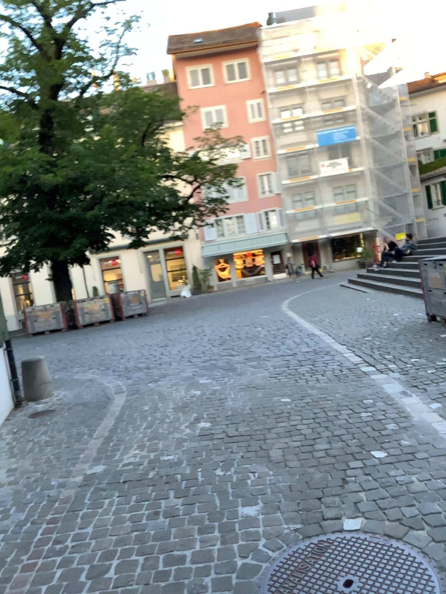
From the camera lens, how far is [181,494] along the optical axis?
2930 mm

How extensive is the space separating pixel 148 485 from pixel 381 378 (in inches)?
104

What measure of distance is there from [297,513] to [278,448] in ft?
2.90

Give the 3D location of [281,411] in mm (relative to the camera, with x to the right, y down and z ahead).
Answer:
(505, 1027, 4250)

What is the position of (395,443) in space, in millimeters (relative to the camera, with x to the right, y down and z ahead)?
(1134, 1002, 3264)

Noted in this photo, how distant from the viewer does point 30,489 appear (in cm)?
325

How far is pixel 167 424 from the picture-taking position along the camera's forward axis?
418 centimetres

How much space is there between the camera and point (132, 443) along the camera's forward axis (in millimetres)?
3857

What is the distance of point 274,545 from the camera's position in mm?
2311

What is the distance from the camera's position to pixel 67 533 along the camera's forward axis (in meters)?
2.66

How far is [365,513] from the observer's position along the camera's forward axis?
247 cm

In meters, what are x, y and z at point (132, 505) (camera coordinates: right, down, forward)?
(-0.52, 1.24, 2.87)

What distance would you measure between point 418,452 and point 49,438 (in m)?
2.89

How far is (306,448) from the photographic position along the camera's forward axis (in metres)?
3.39

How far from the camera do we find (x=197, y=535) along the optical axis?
8.10 ft
